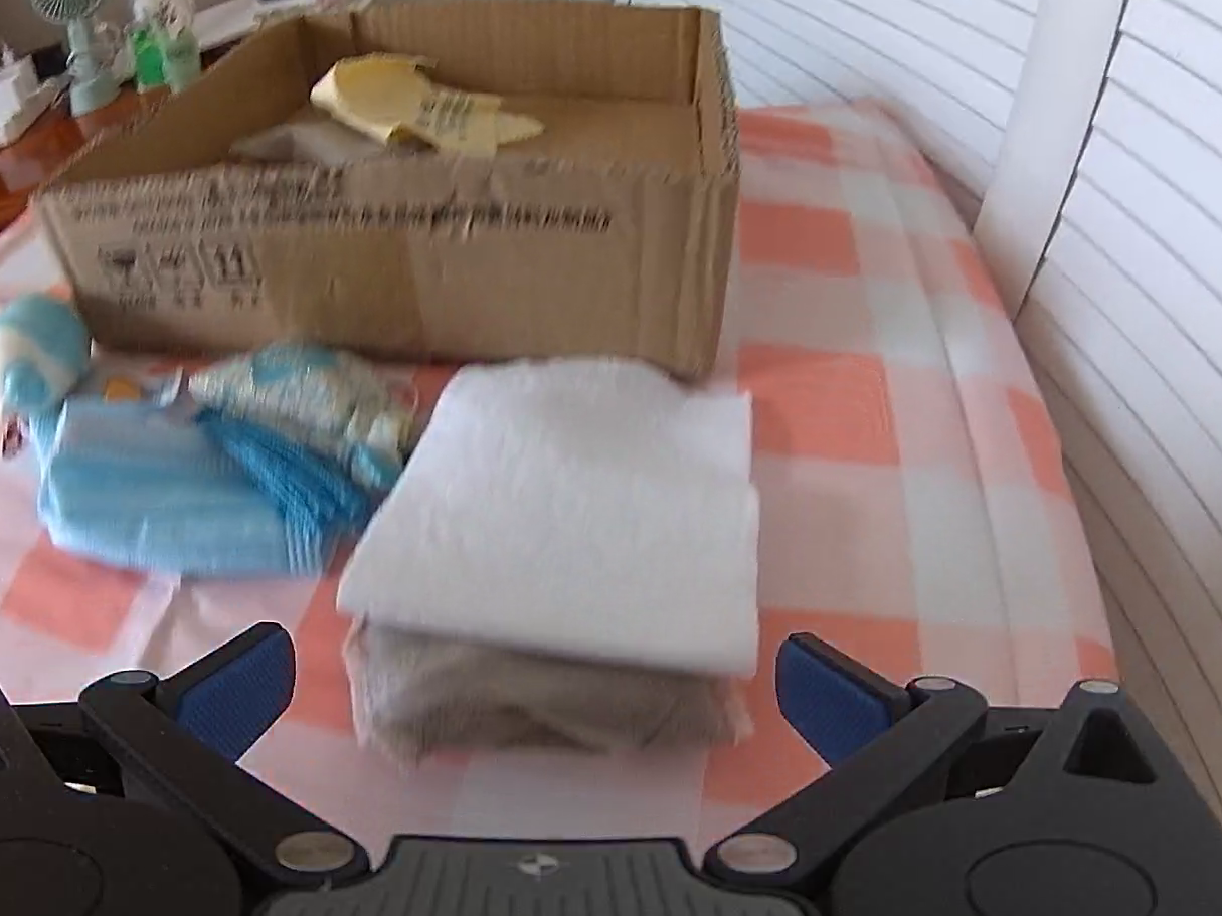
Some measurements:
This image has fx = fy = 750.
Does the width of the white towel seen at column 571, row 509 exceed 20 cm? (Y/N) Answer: N
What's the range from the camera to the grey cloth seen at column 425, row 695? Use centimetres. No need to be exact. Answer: around 16 cm
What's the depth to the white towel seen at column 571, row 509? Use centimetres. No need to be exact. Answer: around 19 cm
